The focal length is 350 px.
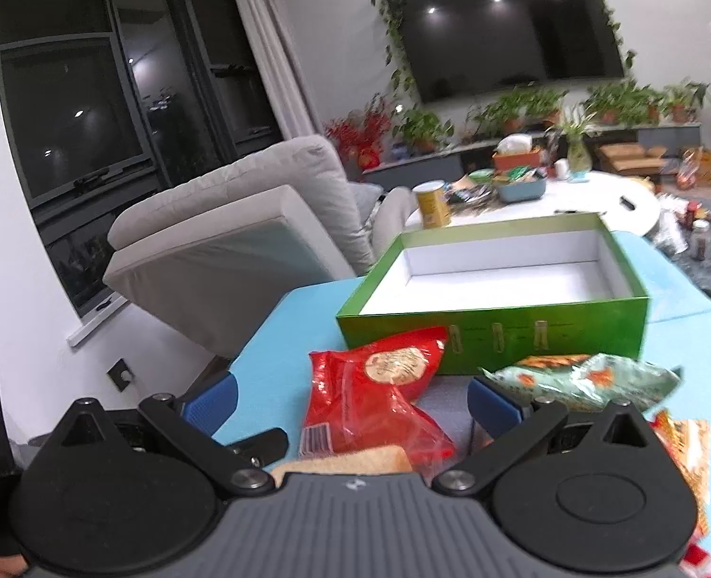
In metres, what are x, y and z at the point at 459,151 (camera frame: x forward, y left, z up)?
(2.153, -0.692, 0.912)

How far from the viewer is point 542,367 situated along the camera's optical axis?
0.193m

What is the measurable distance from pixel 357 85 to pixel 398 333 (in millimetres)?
2466

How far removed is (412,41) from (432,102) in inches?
18.50

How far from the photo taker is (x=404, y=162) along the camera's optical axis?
2.284 metres

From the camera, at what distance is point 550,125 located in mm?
1940

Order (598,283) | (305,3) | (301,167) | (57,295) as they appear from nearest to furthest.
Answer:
1. (598,283)
2. (301,167)
3. (57,295)
4. (305,3)

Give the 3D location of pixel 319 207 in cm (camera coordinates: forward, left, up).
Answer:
(61.9, 6.4, 14.6)

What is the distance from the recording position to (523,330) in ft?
0.829

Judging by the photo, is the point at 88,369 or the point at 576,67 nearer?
the point at 88,369

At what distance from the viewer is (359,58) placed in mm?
2147

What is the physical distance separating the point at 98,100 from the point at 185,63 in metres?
0.738

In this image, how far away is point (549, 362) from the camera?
0.638 feet

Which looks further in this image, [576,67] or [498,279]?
[576,67]

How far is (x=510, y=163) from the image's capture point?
1.091m

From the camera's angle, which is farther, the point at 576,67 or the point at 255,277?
the point at 576,67

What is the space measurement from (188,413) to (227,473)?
45mm

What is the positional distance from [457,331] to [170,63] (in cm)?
199.0

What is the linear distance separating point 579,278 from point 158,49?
2.035m

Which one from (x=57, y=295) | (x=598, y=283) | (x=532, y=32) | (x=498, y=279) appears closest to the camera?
(x=598, y=283)

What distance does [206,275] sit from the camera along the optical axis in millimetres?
625

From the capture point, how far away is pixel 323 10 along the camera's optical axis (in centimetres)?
199.5

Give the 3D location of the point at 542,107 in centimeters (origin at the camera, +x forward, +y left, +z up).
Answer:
(189.4, -124.9, 121.0)
